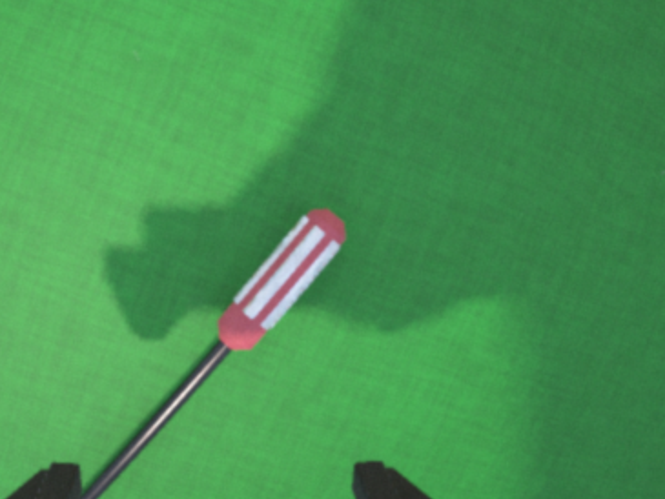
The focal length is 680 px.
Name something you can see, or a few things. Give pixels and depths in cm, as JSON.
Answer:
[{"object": "screwdriver", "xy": [239, 326], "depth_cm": 16.6}]

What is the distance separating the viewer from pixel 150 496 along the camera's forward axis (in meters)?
0.184

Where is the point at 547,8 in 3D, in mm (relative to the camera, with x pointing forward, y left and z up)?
(178, -63, 67)

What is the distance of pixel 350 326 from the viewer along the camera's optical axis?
18.5 cm

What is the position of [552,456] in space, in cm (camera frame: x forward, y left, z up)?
(20.9, -7.4, -6.8)

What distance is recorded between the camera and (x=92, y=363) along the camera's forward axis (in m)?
0.172

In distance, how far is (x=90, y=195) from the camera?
164mm

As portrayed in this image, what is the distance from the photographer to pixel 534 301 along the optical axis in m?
0.195

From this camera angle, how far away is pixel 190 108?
164 mm

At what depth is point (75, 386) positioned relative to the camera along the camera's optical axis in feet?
0.567

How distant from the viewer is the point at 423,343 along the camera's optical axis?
19.0 centimetres
